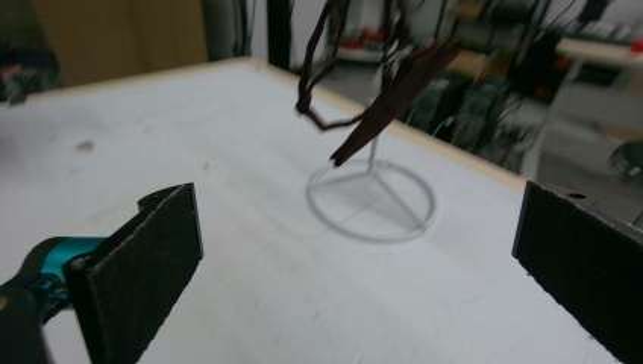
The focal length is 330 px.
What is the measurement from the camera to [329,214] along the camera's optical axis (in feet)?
1.070

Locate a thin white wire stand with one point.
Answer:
[372,200]

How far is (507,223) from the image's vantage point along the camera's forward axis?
0.332 m

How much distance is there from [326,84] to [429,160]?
7.425 ft

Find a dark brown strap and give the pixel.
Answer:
(393, 103)

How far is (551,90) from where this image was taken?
238.4 centimetres

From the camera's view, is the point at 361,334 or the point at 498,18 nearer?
the point at 361,334

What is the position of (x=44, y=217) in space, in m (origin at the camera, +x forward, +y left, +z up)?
(0.299, 0.252, -0.033)

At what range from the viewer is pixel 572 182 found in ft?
5.298

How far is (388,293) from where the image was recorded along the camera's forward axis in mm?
256

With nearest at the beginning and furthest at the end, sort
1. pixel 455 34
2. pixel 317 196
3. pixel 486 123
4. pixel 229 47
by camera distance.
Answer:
pixel 317 196, pixel 486 123, pixel 229 47, pixel 455 34

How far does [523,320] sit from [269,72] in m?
0.597

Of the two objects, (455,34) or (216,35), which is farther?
(455,34)

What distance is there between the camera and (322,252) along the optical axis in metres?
0.286

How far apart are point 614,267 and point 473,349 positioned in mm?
193

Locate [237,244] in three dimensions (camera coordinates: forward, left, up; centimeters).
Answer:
(28.7, 7.3, -5.5)

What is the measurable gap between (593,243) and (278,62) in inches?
60.39

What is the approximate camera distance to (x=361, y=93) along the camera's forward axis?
2440 mm

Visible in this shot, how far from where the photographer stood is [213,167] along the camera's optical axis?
38.0cm

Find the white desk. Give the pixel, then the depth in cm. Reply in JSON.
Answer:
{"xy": [188, 137], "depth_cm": 43.3}
